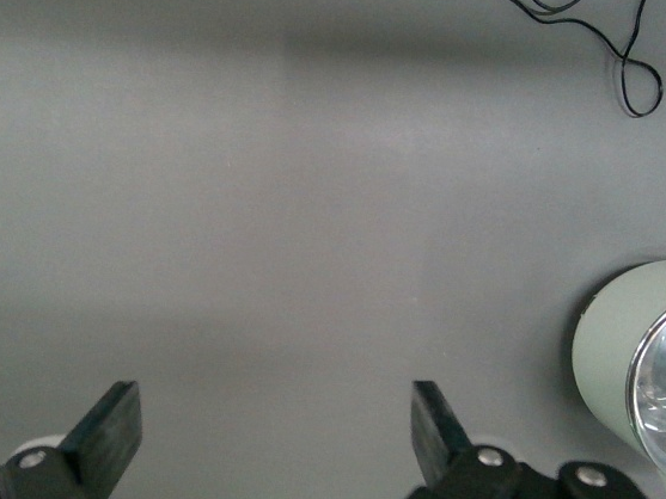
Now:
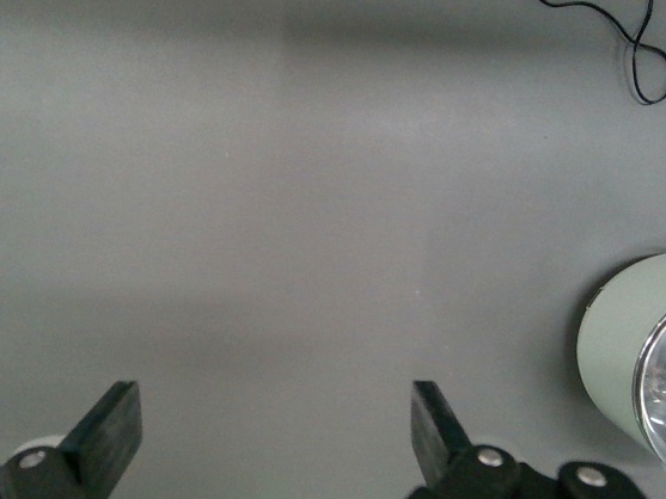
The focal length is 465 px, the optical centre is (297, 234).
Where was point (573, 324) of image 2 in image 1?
[568, 330]
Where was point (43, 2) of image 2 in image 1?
[53, 17]
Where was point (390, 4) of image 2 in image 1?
[387, 20]
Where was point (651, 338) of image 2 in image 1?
[642, 344]
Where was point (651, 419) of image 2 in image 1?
[645, 425]
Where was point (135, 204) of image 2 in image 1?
[139, 212]
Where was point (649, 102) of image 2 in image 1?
[638, 114]
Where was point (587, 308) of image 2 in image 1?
[581, 315]
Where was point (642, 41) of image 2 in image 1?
[630, 56]
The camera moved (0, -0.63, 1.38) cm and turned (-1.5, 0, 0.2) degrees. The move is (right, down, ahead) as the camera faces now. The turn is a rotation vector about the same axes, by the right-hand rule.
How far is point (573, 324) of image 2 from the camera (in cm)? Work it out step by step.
In image 1: (568, 330)
Lens distortion: small
With the camera's turn undone = (568, 330) rotated by (1.5, 0, -0.2) degrees = (567, 316)
Shift in y = 316 − 324 = -8 px, too small to triangulate
Estimated depth ≈ 60.4 cm
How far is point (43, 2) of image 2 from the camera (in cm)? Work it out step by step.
In image 1: (53, 17)
Lens distortion: small
With the camera's turn undone = (53, 17) rotated by (1.5, 0, -0.2) degrees = (49, 3)
Shift in x = 49 − 43 = 6 px, too small to triangulate
Estimated depth ≈ 59.9 cm
